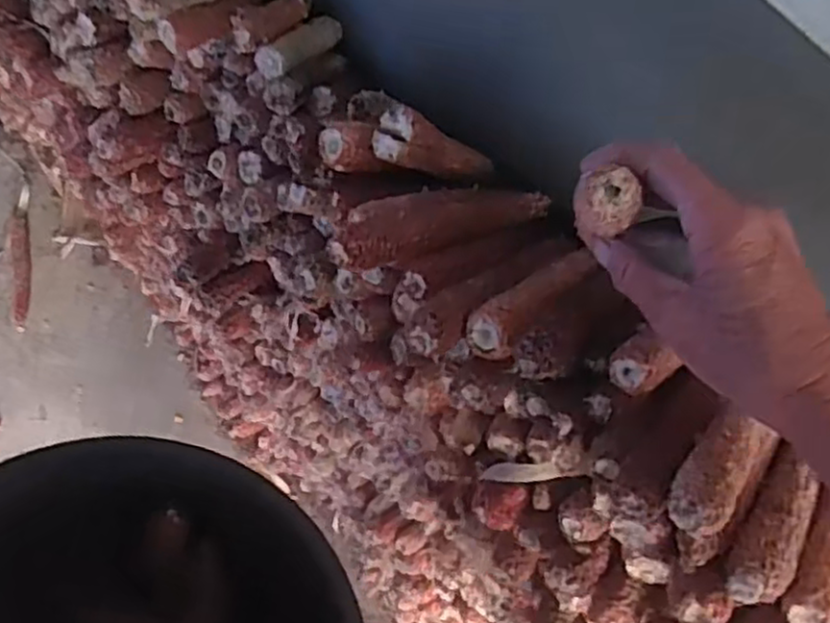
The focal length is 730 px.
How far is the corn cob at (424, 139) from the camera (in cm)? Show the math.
Edges: (379, 117), (491, 173)
True size ≈ 8.7 cm
Apparent size = √((491 − 379)² + (173 − 117)²) = 125 px
Distance = focal length × true size ÷ apparent size = 730 × 8.7 ÷ 125 = 50.8 cm
